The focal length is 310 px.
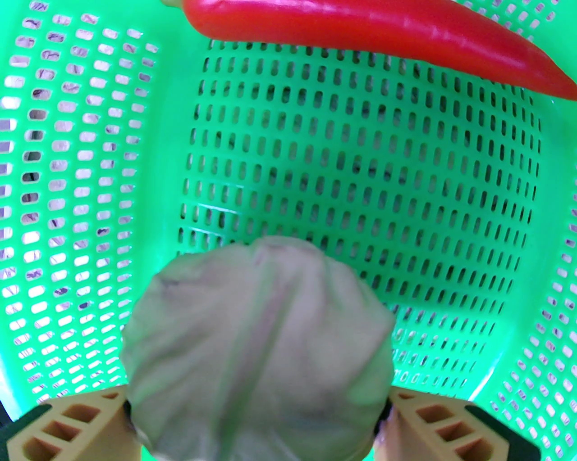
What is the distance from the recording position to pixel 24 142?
0.072 metres

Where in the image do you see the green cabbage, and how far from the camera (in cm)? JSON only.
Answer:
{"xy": [256, 350], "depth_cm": 6.4}

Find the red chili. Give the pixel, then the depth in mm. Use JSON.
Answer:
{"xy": [360, 27], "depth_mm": 78}

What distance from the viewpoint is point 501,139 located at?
0.093 m

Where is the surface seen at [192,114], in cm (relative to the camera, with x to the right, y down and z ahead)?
(-3.1, -5.4, 12.8)

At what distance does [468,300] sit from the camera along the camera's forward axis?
0.370ft

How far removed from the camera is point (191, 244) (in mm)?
142

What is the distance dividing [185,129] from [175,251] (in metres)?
0.058

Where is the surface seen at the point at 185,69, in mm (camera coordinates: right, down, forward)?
(-34, -75, 121)

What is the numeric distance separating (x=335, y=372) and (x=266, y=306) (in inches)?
0.89

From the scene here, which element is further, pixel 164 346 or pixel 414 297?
pixel 414 297

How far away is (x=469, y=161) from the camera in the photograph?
3.97 inches

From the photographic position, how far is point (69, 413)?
61mm

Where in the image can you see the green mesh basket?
(360, 158)

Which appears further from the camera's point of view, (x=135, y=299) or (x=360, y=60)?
(x=135, y=299)

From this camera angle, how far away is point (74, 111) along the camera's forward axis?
0.087m

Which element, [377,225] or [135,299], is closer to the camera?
[377,225]

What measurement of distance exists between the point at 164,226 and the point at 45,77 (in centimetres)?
9.0

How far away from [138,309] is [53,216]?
0.053 metres

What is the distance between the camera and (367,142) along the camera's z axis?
111 mm
